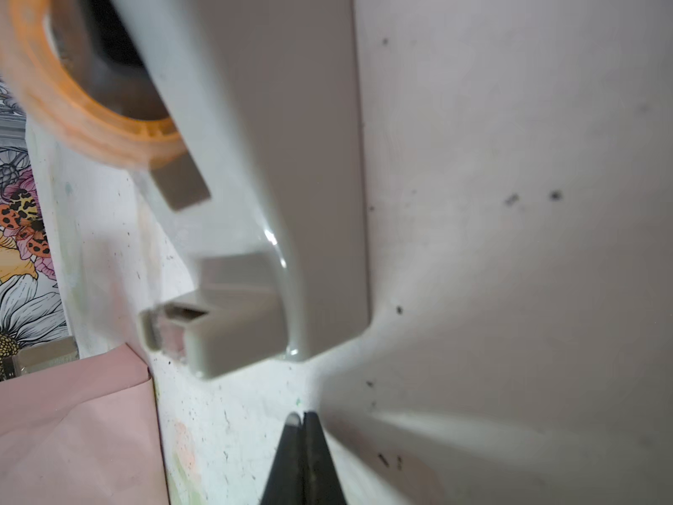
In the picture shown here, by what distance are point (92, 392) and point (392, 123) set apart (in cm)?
26.0

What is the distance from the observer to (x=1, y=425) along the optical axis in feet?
0.490

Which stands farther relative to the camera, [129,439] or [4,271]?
[4,271]

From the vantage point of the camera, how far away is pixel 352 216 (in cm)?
6.7

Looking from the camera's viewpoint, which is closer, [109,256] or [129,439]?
[129,439]

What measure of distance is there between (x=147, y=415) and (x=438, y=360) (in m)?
0.248

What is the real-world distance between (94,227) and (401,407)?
1.093ft

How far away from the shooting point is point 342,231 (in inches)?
2.55

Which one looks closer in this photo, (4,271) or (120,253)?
(120,253)

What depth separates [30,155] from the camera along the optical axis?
53.0 cm

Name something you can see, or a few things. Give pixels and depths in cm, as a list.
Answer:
- grey tape dispenser [276, 175]: 5.2 cm

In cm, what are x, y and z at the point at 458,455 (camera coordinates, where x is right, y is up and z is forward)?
(2.8, -4.5, 6.9)

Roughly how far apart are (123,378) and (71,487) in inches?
2.82

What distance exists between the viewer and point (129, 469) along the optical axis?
20.0 centimetres

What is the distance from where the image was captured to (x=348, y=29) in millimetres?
64

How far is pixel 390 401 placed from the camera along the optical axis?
0.255 feet

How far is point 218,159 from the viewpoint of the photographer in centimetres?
5.0

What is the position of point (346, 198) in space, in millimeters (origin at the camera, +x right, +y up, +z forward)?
(2, 11, 65)
